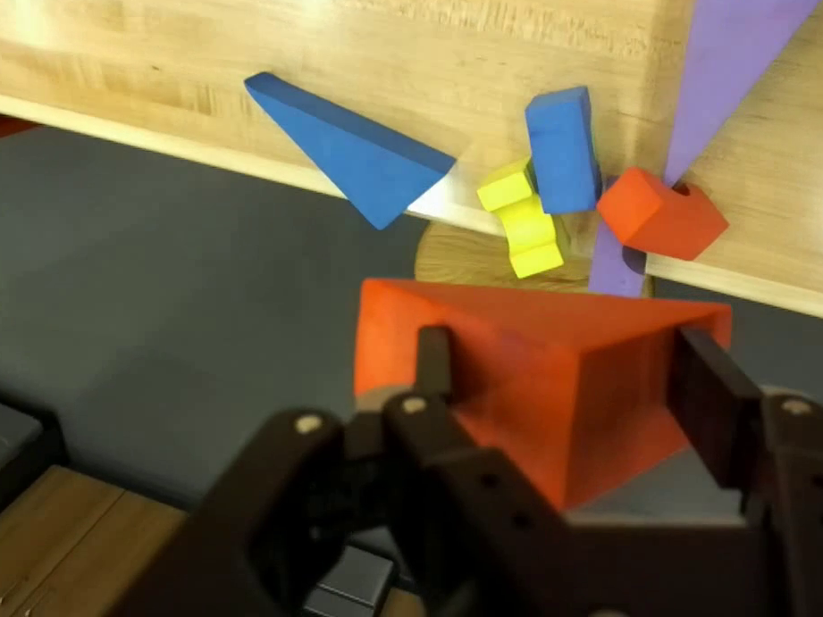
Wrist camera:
(1) Depth reading at the orange block located at x=665, y=220?
A. 39.6 cm
B. 27.6 cm
Solution: A
(2) Before I do anything, I need to know how wide the orange block located at x=665, y=220 is.
A. 2.4 cm
B. 4.2 cm
Solution: B
